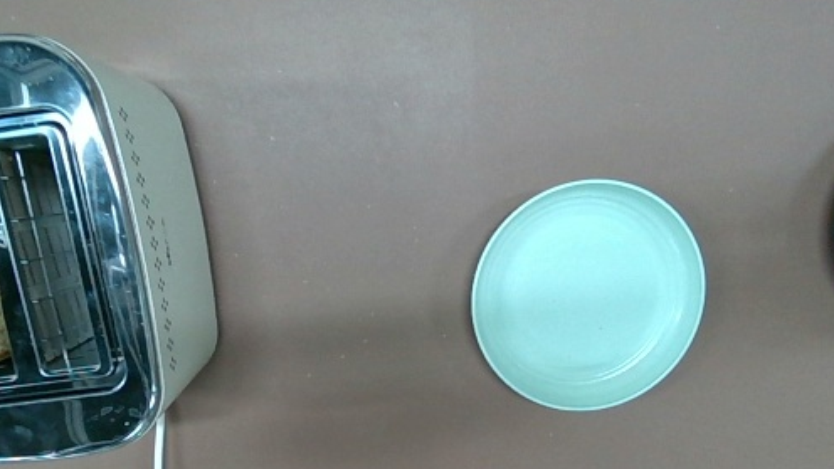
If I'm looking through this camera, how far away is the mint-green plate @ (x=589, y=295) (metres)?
0.568 m

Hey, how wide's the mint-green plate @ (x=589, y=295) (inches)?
7.8 in

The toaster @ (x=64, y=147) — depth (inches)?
14.2 in

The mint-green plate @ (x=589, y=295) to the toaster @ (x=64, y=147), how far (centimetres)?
42.1 cm

